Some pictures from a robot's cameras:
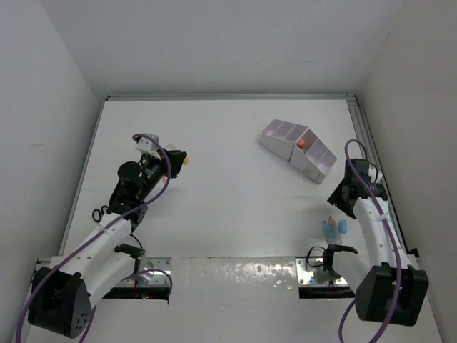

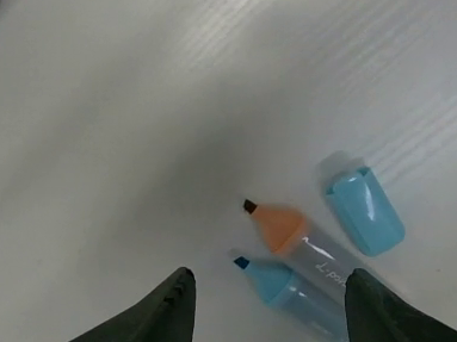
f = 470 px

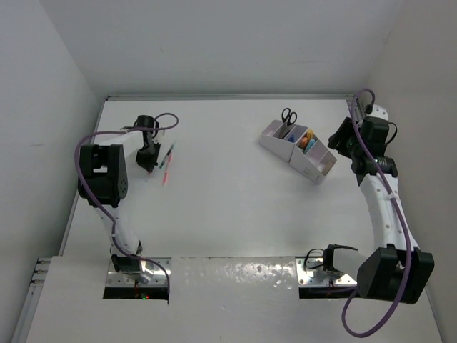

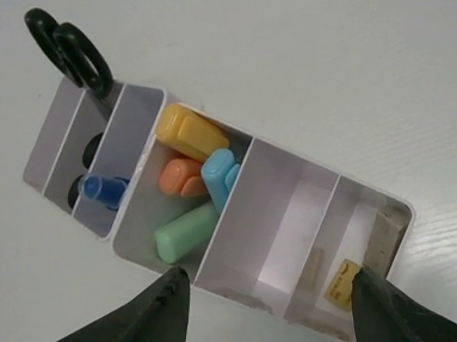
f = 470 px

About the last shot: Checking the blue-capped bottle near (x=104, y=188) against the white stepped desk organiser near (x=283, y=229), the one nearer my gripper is the blue-capped bottle.
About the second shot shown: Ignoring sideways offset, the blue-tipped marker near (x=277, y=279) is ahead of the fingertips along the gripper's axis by 4.3 centimeters.
